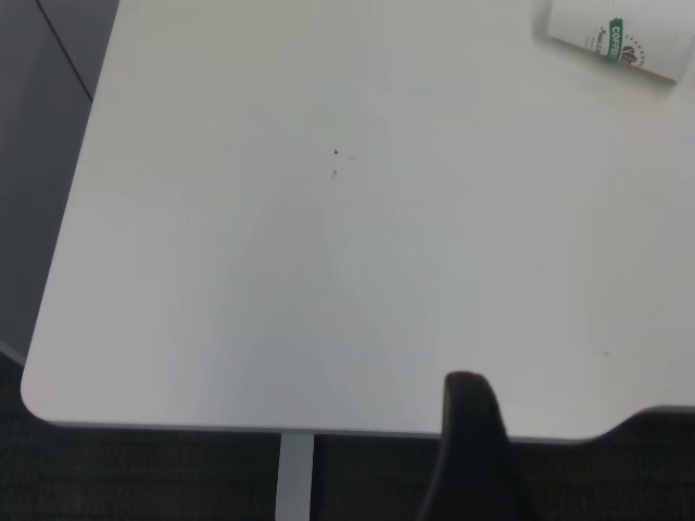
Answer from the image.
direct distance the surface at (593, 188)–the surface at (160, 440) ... 943mm
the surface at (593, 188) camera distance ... 553mm
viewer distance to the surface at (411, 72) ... 613mm
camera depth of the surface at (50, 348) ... 502mm
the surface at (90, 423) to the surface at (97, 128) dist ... 264mm
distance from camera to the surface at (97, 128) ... 592mm
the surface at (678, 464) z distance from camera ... 1176mm
